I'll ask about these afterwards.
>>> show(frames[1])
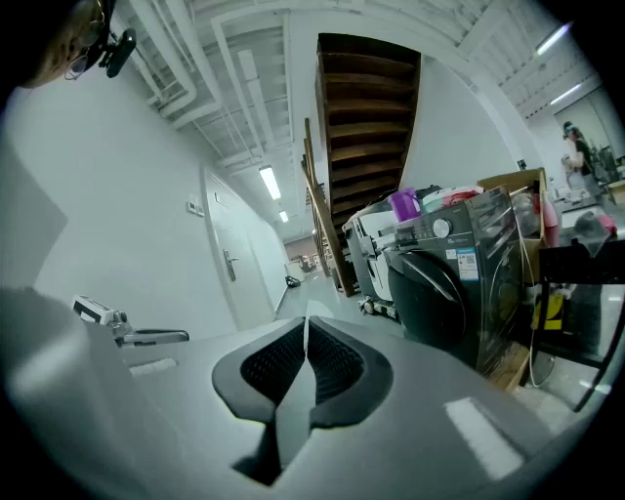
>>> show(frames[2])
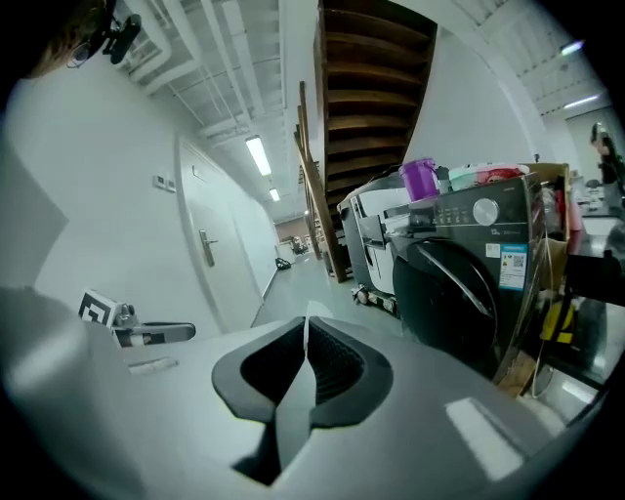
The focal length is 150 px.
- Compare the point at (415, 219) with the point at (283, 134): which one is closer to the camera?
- The point at (415, 219).
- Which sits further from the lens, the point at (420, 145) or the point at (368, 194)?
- The point at (420, 145).
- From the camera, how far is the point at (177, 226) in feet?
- 3 ft.
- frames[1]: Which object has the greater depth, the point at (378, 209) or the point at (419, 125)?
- The point at (419, 125).
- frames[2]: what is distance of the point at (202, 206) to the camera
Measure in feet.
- 4 ft.
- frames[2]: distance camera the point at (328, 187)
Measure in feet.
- 6 ft.
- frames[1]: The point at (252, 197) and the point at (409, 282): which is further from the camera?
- The point at (252, 197).
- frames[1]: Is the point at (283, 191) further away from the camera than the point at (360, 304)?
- Yes.
